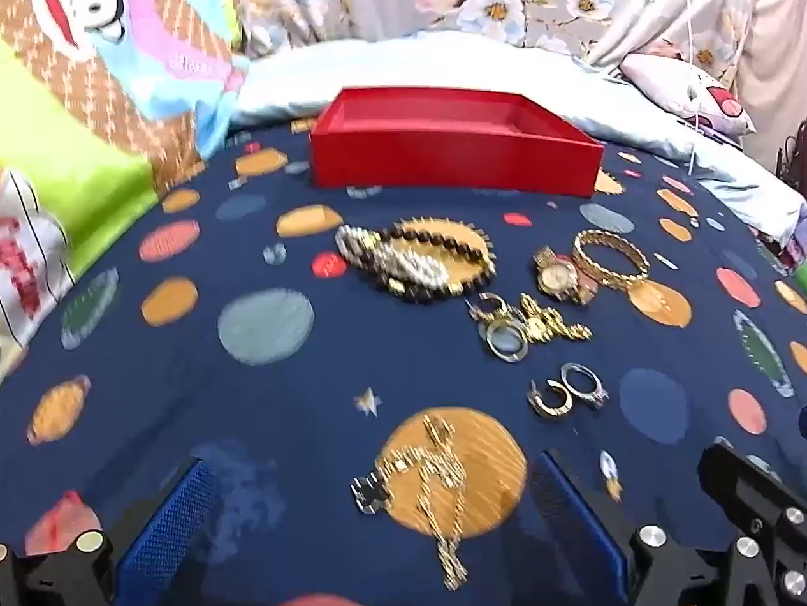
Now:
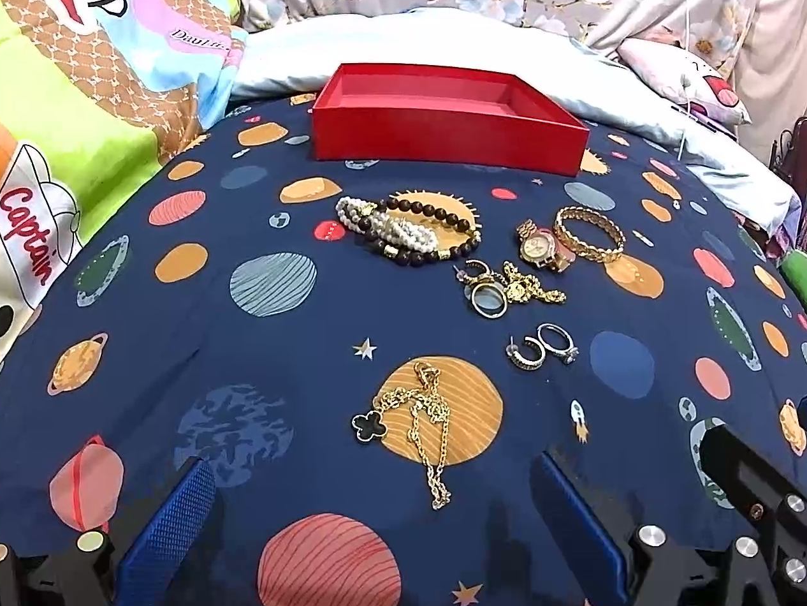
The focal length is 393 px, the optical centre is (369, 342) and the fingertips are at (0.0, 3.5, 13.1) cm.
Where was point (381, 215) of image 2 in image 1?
[385, 247]
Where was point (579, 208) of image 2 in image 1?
[598, 231]
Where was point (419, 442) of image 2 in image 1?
[430, 511]
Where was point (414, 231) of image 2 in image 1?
[422, 264]
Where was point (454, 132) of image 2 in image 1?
[462, 154]
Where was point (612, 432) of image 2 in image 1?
[647, 484]
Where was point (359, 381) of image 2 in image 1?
[362, 441]
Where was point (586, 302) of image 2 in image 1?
[612, 337]
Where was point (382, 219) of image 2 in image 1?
[386, 251]
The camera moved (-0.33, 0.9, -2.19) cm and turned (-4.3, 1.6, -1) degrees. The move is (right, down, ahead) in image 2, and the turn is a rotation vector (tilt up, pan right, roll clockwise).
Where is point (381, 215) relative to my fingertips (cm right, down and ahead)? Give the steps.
Same point in image 1: (385, 247)
Lens distortion: small
Without the rotation = (385, 247) rotated by (4.3, -1.6, 1) degrees = (376, 215)
Disparity in x = 376 - 381 = -5 px, too small to triangulate
Depth ≈ 23.0 cm
Right of the camera ≈ 0.8 cm
Down from the camera ≈ -7.7 cm
From the fingertips = (right, down, depth) - fingertips = (0.8, -7.7, 23.0) - (0.0, 3.5, 13.1) = (0.8, -11.2, 9.9) cm
Between the fingers? no
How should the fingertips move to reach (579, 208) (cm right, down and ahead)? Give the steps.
Same point in image 1: (598, 231)
Lens distortion: too large to triangulate
Depth ≈ 26.0 cm
Right of the camera ≈ 16.3 cm
Down from the camera ≈ -10.4 cm
From the fingertips = (right, down, depth) - fingertips = (16.3, -10.4, 26.0) - (0.0, 3.5, 13.1) = (16.3, -13.9, 12.9) cm
Between the fingers? no
